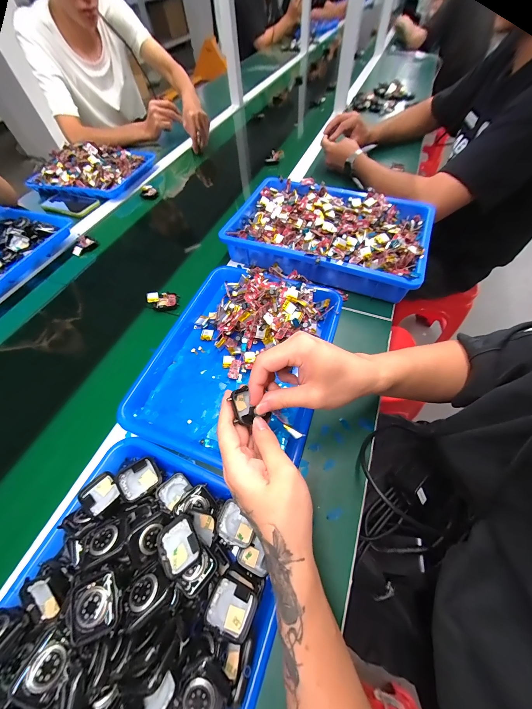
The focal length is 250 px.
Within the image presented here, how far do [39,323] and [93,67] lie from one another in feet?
2.832

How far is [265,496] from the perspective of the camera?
0.203 m

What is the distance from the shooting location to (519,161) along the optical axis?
18.64 inches

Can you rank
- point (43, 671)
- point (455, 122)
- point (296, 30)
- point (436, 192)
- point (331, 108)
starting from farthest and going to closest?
point (296, 30) > point (331, 108) > point (455, 122) > point (436, 192) > point (43, 671)

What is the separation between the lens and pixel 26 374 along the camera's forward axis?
1073 millimetres

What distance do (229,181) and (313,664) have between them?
5.768 feet

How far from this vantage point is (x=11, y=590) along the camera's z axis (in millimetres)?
245

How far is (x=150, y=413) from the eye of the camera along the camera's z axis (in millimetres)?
359

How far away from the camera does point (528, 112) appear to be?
16.98 inches

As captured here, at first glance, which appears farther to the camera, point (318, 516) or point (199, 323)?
point (199, 323)

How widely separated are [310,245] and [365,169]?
33.9cm

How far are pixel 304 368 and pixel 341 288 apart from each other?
0.300 metres

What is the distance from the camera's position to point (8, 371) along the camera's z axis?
102.8cm

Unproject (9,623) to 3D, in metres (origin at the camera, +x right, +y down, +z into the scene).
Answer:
(-0.220, 0.231, 0.217)

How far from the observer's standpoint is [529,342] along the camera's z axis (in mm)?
275

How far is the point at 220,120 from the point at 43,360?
1.313 meters

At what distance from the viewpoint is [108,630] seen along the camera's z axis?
0.209 meters

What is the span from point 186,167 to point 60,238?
0.562 m

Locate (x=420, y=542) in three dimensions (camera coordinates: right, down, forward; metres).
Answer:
(0.210, 0.254, 0.343)

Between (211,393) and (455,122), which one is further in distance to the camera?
(455,122)

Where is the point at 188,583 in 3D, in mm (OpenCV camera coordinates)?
(-72, 210, 233)

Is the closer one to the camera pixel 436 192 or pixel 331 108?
pixel 436 192

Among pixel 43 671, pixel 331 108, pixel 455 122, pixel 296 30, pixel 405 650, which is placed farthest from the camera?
pixel 296 30
